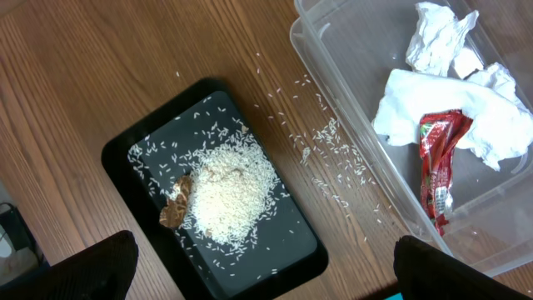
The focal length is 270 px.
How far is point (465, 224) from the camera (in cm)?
32.4
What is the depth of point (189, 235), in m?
0.372
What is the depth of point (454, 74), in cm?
32.0
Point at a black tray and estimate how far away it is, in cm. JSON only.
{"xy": [295, 255], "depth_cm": 36.0}
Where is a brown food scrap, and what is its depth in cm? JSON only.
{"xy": [175, 211], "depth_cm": 34.8}
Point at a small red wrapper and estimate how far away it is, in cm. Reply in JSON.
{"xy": [445, 126], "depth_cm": 29.5}
